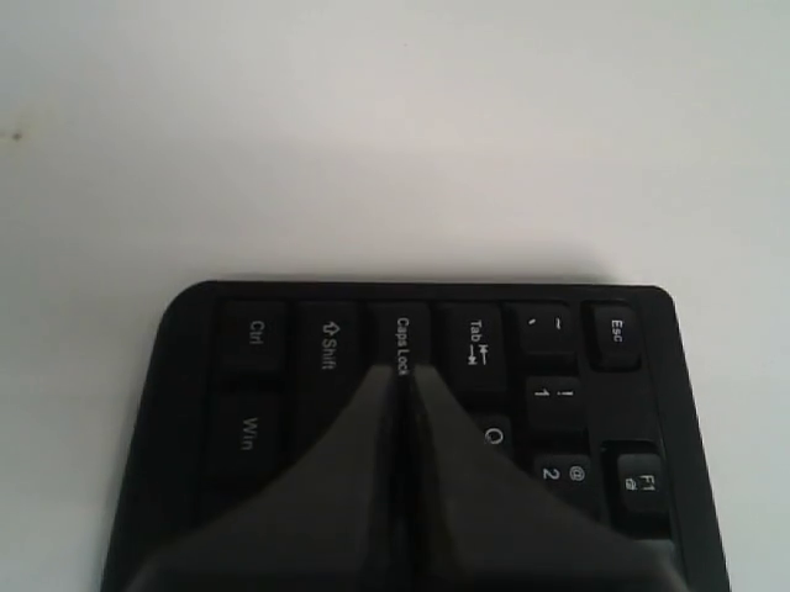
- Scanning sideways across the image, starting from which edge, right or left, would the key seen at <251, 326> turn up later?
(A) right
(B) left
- A
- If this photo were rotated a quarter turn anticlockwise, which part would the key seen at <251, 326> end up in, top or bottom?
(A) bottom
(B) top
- A
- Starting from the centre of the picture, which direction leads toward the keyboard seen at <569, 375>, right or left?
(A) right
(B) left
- A
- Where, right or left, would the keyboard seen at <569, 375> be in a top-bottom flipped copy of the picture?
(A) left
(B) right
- B
